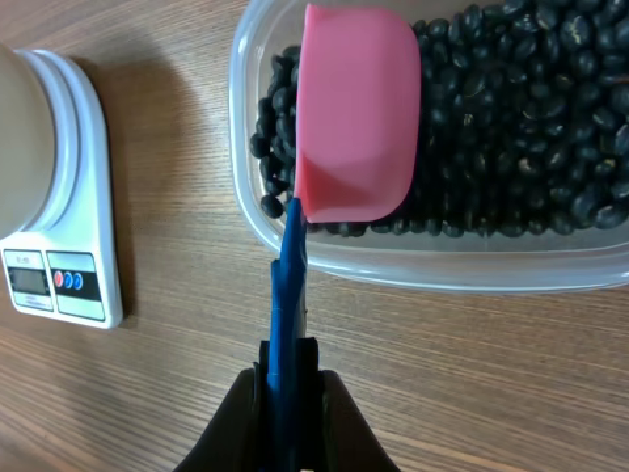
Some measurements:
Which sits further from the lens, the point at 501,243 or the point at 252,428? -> The point at 501,243.
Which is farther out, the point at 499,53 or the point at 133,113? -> The point at 133,113.
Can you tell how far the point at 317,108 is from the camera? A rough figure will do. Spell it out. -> One hundred twenty-eight millimetres.
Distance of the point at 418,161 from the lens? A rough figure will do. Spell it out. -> One hundred seventy-four millimetres.
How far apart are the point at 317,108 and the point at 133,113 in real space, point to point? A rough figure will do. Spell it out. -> Two hundred twenty-nine millimetres.
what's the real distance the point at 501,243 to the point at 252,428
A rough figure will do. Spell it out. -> One hundred twenty-two millimetres.
